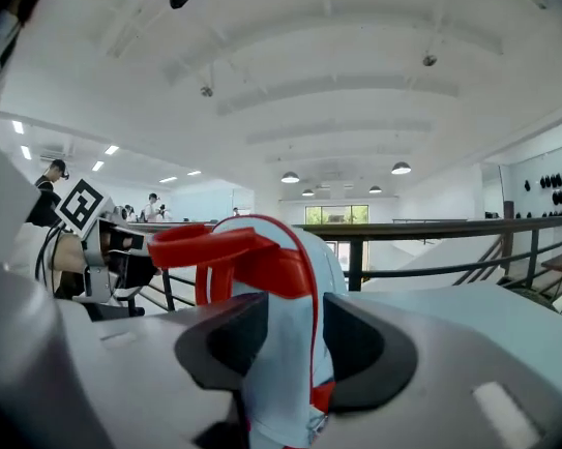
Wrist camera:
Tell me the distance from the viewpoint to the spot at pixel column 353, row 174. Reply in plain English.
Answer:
In camera coordinates, the spot at pixel column 353, row 174 has a depth of 679.6 centimetres.
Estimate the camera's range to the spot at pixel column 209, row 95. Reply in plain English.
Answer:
The z-distance from the camera to the spot at pixel column 209, row 95 is 193.0 centimetres.
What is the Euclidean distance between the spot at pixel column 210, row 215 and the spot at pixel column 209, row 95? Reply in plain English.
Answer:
The spot at pixel column 210, row 215 and the spot at pixel column 209, row 95 sit about 621.4 centimetres from each other.
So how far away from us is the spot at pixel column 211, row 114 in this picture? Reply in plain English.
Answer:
From where the picture was taken, the spot at pixel column 211, row 114 is about 333.6 centimetres away.
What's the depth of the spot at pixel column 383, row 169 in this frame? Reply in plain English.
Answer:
In this image, the depth of the spot at pixel column 383, row 169 is roughly 617.7 centimetres.
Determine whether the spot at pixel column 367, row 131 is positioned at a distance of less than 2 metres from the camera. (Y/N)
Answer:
N
